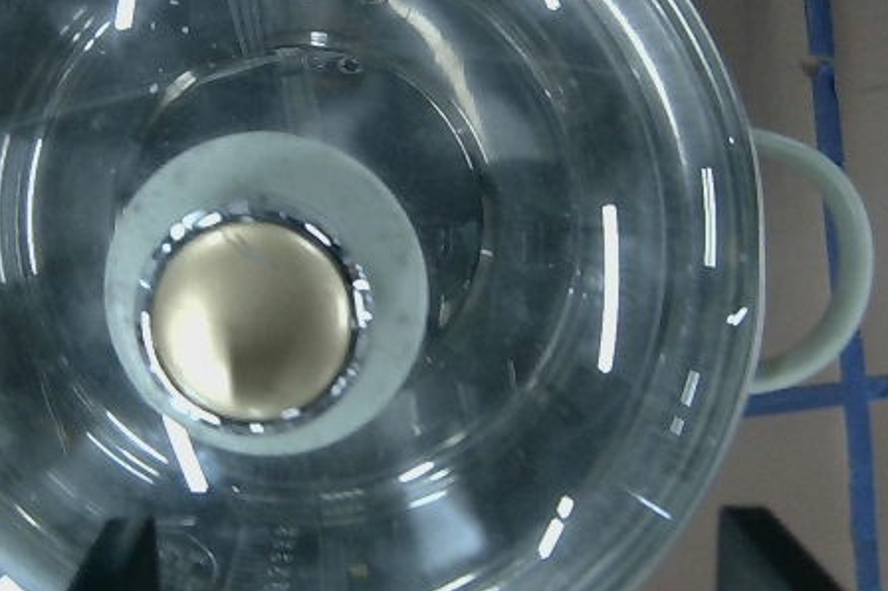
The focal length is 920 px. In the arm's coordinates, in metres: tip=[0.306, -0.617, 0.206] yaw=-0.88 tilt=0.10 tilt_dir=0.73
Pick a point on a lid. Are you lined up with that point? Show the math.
Lid: at (276, 169)
Going straight down, the gripper lands at: (397, 338)
Gap right in the image ≈ -0.028 m
Gap up in the image ≈ 0.063 m
Image right, in the arm's axes = (cos(yaw), sin(yaw)) = (cos(-0.88), sin(-0.88)) = (0.637, -0.771)
Image up, in the arm's axes = (-sin(yaw), cos(yaw)) = (0.771, 0.637)
Move = gap right × image right + gap up × image up = -0.028 × (0.637, -0.771) + 0.063 × (0.771, 0.637) = (0.031, 0.062) m
New position = tip + move = (0.306, -0.617) + (0.031, 0.062) = (0.337, -0.555) m
Length of the move = √(0.031² + 0.062²) = 0.069 m
Lined up (within 0.02 m)? 0.069 ≥ 0.02, so no
